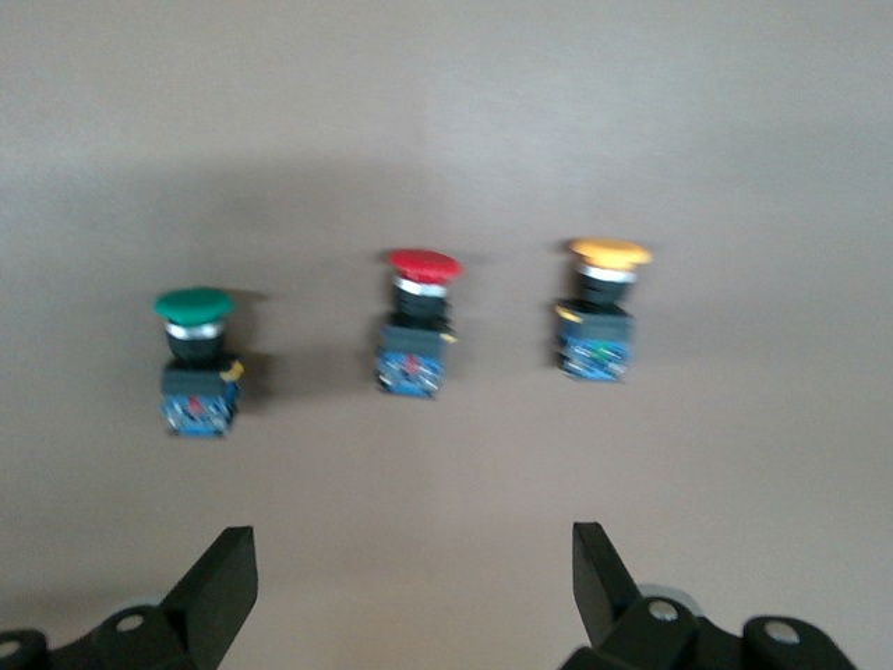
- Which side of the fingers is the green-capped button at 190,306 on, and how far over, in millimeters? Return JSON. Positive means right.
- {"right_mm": -124}
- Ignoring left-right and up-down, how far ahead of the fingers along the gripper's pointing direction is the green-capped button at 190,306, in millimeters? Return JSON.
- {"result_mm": 127}
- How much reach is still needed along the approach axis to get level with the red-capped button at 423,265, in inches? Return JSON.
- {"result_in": 5.0}
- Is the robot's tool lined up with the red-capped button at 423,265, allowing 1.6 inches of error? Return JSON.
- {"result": false}
